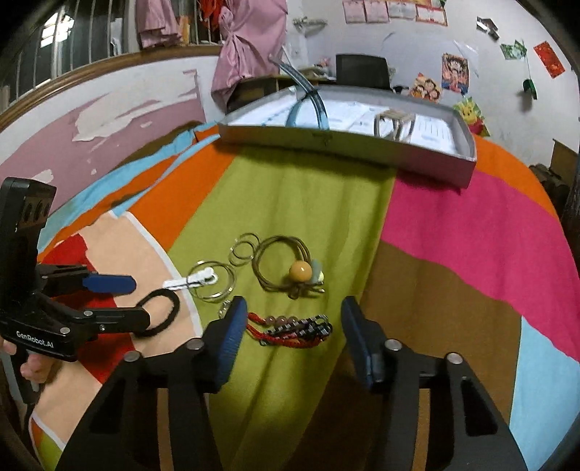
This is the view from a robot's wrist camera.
Prompt: At which pixel can you see a colour-blocked bed, and how far away, in inches?
Response: x=453, y=232, 6 inches

Prompt: Can you tell me whether the spot at pixel x=310, y=178 or the spot at pixel x=457, y=345 is closer to the camera?
Response: spot at pixel x=457, y=345

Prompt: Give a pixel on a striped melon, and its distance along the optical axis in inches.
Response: no striped melon visible

Prompt: Would you say the grey tray at x=348, y=145 sits under 4 inches away from the camera? (Y/N)
Response: N

